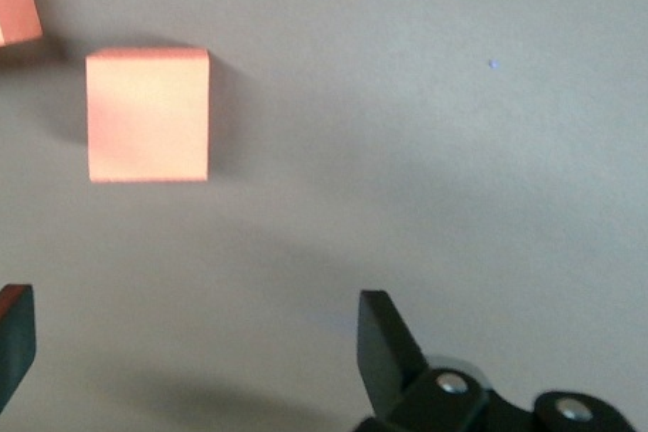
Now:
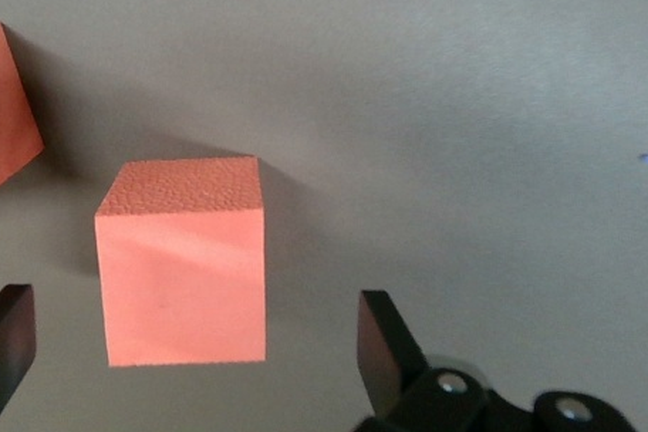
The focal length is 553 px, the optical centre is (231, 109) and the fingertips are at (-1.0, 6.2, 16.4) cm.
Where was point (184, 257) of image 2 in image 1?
[150, 93]
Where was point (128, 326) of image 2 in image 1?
[106, 146]
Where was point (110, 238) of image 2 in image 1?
[97, 77]
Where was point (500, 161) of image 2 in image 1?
[388, 61]
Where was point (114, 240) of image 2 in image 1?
[100, 79]
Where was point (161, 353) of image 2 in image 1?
[129, 169]
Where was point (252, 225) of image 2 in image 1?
[200, 69]
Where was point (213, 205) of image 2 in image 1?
[173, 56]
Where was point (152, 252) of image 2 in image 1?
[127, 88]
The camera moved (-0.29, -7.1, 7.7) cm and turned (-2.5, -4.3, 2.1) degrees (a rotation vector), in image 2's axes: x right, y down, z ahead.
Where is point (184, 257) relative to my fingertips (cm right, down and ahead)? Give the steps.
Same point in image 1: (150, 93)
Lens distortion: small
Corrected for the turn = (150, 93) rotated by (2.5, 4.3, -2.1) degrees = (191, 71)
Parallax in y = 71 - 257 = -186 px
Pixels from centre = 71 - 109 = -38 px
Depth = (focal length * move down - pixels from centre * move ahead) / parallax = (553 * (-7.1) - (-38) * 7.7) / (-186) = (-3926.3 - (-292.6)) / (-186) = -3633.7 / (-186) = 19.5 cm
Right of the camera = (x - centre x) * depth / focal length = (184 - 231) * 19.5 / 553 = -1.7 cm
Down from the camera = (y - centre y) * depth / focal length = (257 - 109) * 19.5 / 553 = 5.2 cm
Offset = (right, down, depth) - fingertips = (-1.7, 5.2, 19.5) - (-1.0, 6.2, 16.4) = (-0.7, -1.0, 3.1) cm
Between the fingers? no
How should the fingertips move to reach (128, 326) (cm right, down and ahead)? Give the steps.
Same point in image 1: (106, 146)
Lens distortion: small
Corrected for the turn = (106, 146) rotated by (2.5, 4.3, -2.1) degrees = (150, 125)
Parallax in y = 125 - 326 = -201 px
Pixels from centre = 125 - 109 = 16 px
Depth = (focal length * move down - pixels from centre * move ahead) / parallax = (553 * (-7.1) - 16 * 7.7) / (-201) = (-3926.3 - 123.2) / (-201) = -4049.5 / (-201) = 20.1 cm
Right of the camera = (x - centre x) * depth / focal length = (128 - 231) * 20.1 / 553 = -3.7 cm
Down from the camera = (y - centre y) * depth / focal length = (326 - 109) * 20.1 / 553 = 7.9 cm
Offset = (right, down, depth) - fingertips = (-3.7, 7.9, 20.1) - (-1.0, 6.2, 16.4) = (-2.7, 1.7, 3.7) cm
Between the fingers? no
